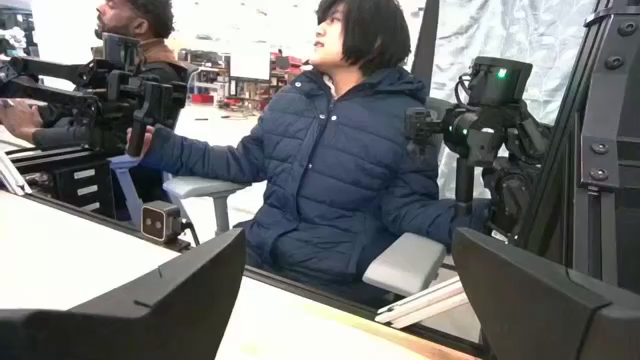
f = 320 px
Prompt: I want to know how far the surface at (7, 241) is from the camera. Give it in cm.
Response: 40.2

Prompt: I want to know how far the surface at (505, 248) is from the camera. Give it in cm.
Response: 8.7

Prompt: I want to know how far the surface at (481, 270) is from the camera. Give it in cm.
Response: 9.0

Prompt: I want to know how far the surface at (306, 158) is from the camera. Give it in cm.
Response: 52.5

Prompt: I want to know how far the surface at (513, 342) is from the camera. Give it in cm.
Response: 7.8

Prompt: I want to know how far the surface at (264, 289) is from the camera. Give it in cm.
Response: 36.7

